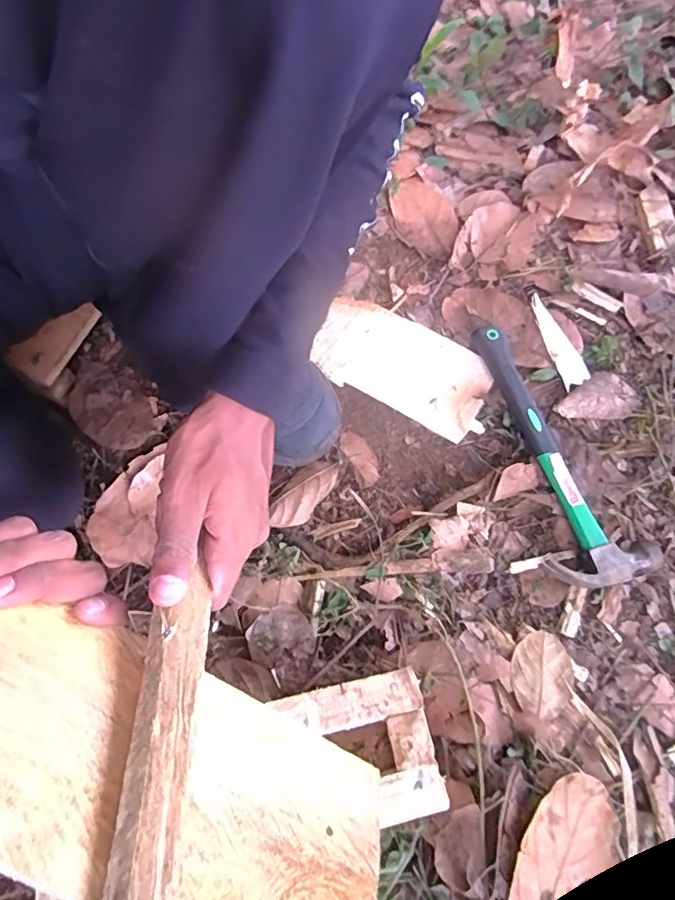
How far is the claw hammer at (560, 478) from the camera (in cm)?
49.2
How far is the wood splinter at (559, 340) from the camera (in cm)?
54.3
